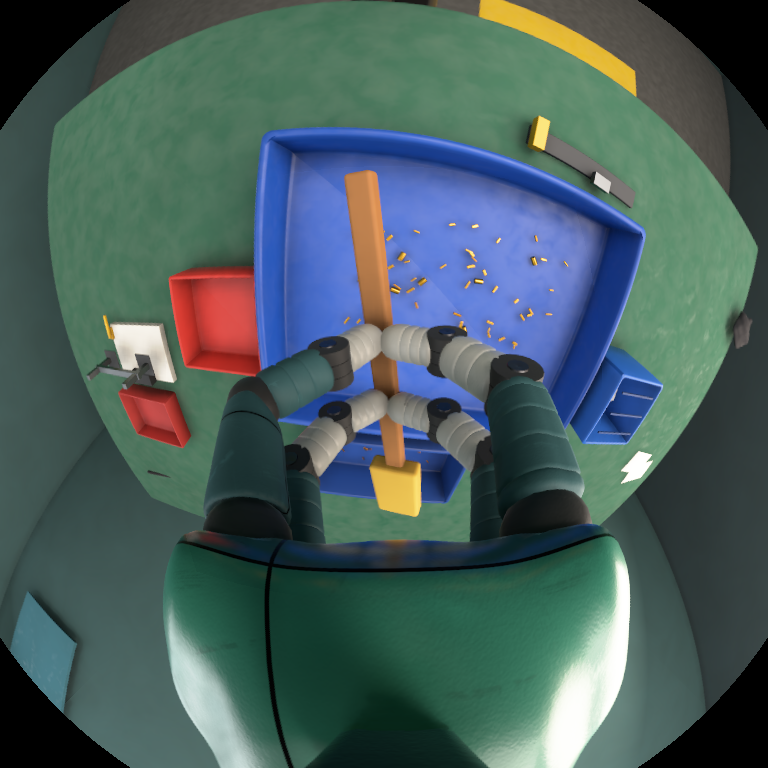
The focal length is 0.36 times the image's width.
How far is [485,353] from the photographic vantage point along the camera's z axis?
87 millimetres

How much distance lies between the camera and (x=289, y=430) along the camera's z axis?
541 mm

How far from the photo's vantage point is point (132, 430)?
0.587m

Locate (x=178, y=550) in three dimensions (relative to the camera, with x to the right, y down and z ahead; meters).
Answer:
(-0.032, 0.026, 0.029)

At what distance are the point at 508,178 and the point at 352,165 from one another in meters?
0.198

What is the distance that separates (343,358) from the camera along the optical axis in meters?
0.099

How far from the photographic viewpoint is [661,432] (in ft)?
1.798

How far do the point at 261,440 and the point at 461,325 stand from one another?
36.7 centimetres

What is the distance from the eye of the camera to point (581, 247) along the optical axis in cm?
31.1

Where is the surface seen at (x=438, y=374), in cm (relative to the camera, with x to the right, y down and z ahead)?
(2.1, -0.4, 10.7)

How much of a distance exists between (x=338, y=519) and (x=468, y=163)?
0.855m

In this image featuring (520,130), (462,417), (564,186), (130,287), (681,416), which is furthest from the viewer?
(681,416)

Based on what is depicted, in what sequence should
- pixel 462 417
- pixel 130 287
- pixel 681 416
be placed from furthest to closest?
pixel 681 416, pixel 130 287, pixel 462 417

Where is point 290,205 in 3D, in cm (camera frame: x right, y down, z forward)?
(-12.5, -23.8, 30.2)

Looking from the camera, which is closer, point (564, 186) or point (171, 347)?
point (564, 186)

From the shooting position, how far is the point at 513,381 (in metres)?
0.072

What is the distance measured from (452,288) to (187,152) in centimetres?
47.5

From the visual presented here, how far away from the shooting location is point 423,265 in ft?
1.146

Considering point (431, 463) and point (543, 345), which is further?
point (431, 463)

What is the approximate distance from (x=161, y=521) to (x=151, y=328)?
122.9cm

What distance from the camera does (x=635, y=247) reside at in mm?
237

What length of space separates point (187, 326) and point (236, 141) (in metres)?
0.305

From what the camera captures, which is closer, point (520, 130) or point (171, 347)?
point (520, 130)
